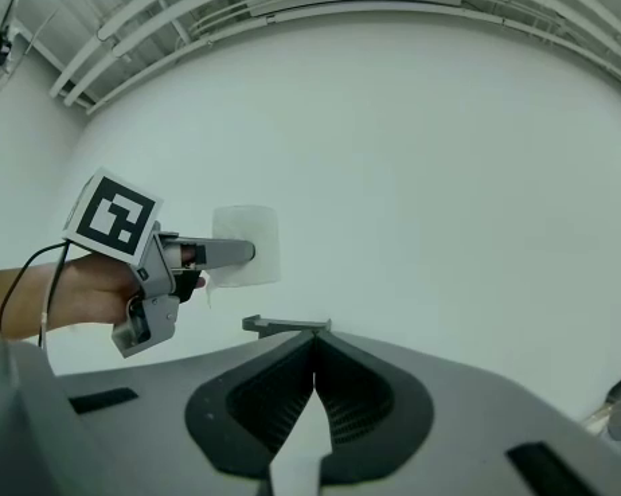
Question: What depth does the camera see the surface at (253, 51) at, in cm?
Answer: 75.7 centimeters or so.

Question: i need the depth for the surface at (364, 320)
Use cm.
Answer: Around 43.0 centimeters.

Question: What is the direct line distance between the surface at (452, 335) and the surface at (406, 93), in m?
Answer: Somewhere around 0.734 meters.

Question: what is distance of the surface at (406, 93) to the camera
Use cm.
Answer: I'd say 53.5 centimeters.

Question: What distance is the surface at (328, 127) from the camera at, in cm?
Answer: It's 55.2 centimeters away.

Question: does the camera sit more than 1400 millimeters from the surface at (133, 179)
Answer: no

